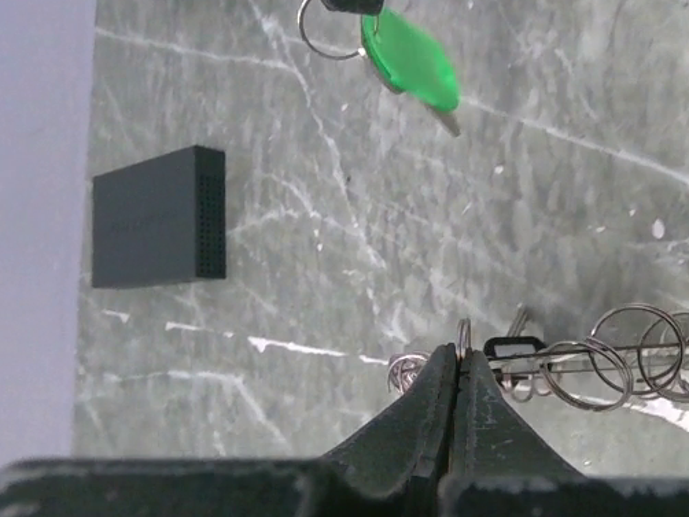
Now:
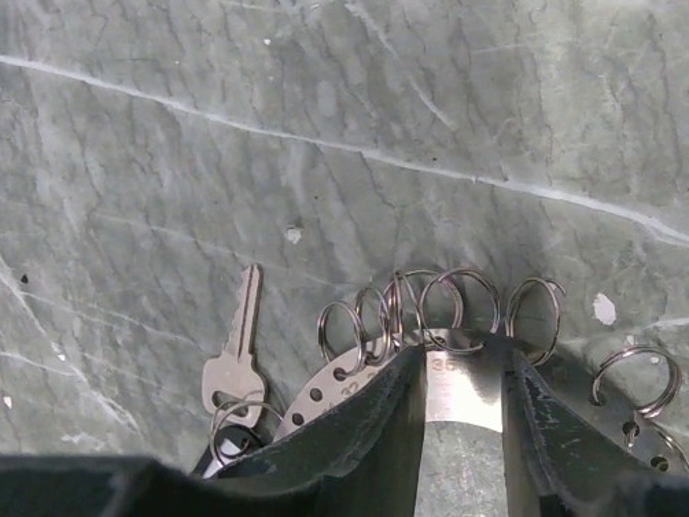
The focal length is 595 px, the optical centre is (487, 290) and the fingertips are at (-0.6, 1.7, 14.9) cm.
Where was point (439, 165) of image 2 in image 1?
[585, 140]
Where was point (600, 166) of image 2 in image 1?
[670, 149]
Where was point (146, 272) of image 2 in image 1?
[414, 181]
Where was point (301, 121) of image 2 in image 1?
[517, 108]
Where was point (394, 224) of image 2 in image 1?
[554, 169]
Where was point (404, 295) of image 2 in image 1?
[552, 208]
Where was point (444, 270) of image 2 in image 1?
[575, 198]
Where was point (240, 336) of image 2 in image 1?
[457, 222]
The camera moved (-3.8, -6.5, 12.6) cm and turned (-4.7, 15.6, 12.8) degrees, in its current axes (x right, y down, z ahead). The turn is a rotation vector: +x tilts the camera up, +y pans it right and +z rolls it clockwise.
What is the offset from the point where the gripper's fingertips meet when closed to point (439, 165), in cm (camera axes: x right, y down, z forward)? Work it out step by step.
In image 1: (585, 140)
Lens distortion: small
Corrected for the turn = (585, 140) rotated by (4.7, -15.6, -12.8) degrees = (381, 87)
Parallax in y = 87 - 165 = -78 px
Pixels from centre = 87 - 290 = -203 px
Depth = (focal length * move down - pixels from centre * move ahead) / parallax = (595 * (-6.5) - (-203) * 12.6) / (-78) = (-3867.5 - (-2557.8)) / (-78) = -1309.7 / (-78) = 16.8 cm
Right of the camera = (x - centre x) * depth / focal length = (439 - 487) * 16.8 / 595 = -1.4 cm
Down from the camera = (y - centre y) * depth / focal length = (165 - 290) * 16.8 / 595 = -3.5 cm
Offset = (right, down, depth) - fingertips = (-1.4, -3.5, 16.8) - (-0.6, 1.7, 14.9) = (-0.8, -5.2, 1.9) cm
Would closing now pinch that exact spot? no
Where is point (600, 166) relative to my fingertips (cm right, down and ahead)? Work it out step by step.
In image 1: (670, 149)
Lens distortion: small
Corrected for the turn = (670, 149) rotated by (4.7, -15.6, -12.8) degrees = (466, 84)
Parallax in x = 466 - 600 = -134 px
Pixels from centre = 466 - 487 = -21 px
Depth = (focal length * move right - pixels from centre * move ahead) / parallax = (595 * (-3.8) - (-21) * 12.6) / (-134) = (-2261 - (-264.6)) / (-134) = -1996.4 / (-134) = 14.9 cm
Right of the camera = (x - centre x) * depth / focal length = (600 - 487) * 14.9 / 595 = 2.8 cm
Down from the camera = (y - centre y) * depth / focal length = (166 - 290) * 14.9 / 595 = -3.1 cm
Offset = (right, down, depth) - fingertips = (2.8, -3.1, 14.9) - (-0.6, 1.7, 14.9) = (3.4, -4.8, 0.0) cm
Would closing now pinch that exact spot? no
